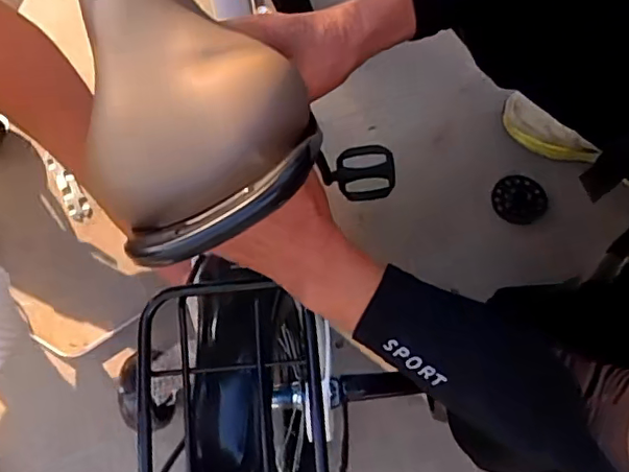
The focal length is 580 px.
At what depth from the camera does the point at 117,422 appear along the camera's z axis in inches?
31.80

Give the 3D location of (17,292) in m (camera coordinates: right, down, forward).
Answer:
(-0.443, 0.085, 0.864)

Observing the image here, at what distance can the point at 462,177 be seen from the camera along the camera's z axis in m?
0.860

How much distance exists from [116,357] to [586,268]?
0.656m

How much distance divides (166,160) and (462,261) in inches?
22.80

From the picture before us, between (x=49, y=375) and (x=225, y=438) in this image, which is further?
(x=49, y=375)

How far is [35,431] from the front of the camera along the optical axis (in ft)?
2.693

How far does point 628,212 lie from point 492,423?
0.527 metres

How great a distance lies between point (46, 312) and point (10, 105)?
427 millimetres

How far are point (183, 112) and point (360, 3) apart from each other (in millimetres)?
175

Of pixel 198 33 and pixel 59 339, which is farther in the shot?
pixel 59 339

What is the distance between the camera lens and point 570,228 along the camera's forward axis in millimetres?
796

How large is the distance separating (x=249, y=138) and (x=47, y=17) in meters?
0.787

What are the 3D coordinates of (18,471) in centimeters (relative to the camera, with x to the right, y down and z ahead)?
(-41.1, 32.6, 80.4)

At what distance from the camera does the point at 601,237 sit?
77.4cm

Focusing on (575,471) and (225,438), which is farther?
(225,438)

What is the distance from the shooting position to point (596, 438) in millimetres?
350

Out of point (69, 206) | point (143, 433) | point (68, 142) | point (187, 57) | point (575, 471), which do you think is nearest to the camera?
point (187, 57)

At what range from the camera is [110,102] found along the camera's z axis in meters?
0.331

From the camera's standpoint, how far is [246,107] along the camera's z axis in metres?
0.320

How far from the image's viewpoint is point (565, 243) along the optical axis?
2.581ft

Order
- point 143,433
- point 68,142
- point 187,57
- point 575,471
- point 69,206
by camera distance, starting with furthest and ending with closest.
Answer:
point 69,206, point 68,142, point 143,433, point 575,471, point 187,57

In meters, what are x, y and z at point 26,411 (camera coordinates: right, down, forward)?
(-0.413, 0.252, 0.831)
